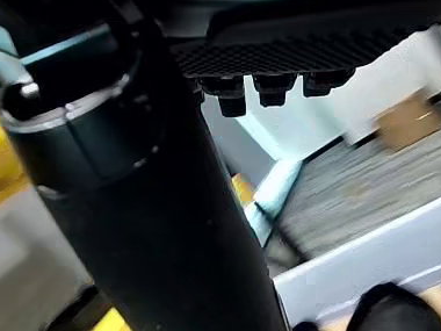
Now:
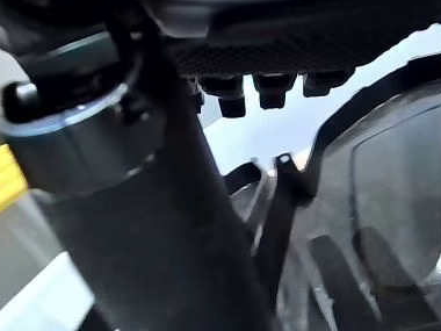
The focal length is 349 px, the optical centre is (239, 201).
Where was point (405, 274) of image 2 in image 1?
out of view
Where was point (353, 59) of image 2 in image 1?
on the gripper
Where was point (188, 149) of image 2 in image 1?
on the gripper
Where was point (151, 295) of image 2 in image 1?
on the gripper
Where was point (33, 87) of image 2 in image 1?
on the gripper
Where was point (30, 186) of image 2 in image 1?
on the gripper
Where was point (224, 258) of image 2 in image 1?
on the gripper
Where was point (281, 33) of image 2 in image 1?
on the gripper
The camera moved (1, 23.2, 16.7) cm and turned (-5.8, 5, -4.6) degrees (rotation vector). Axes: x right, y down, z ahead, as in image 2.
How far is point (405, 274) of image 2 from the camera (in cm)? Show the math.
In image 1: out of view, so can't triangulate
Depth by eye: about 15.0 cm
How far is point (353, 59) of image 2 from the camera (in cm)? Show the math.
In image 1: it moves with the camera, so can't triangulate
Depth by eye: about 6.4 cm
